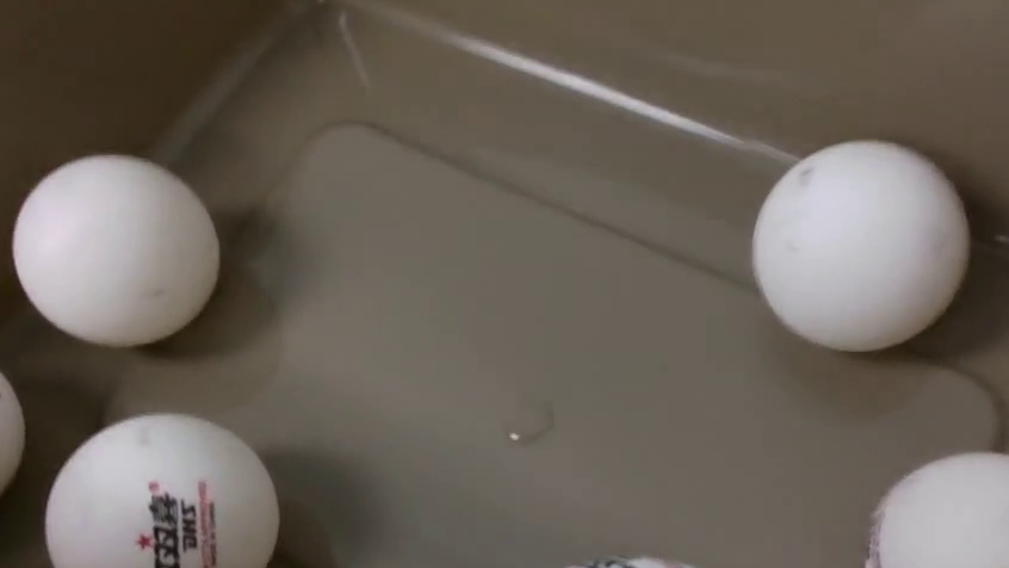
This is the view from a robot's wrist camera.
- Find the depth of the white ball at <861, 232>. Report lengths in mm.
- Roughly 200 mm.
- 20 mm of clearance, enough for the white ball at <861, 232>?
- Nope
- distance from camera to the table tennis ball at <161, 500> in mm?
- Close to 185 mm.
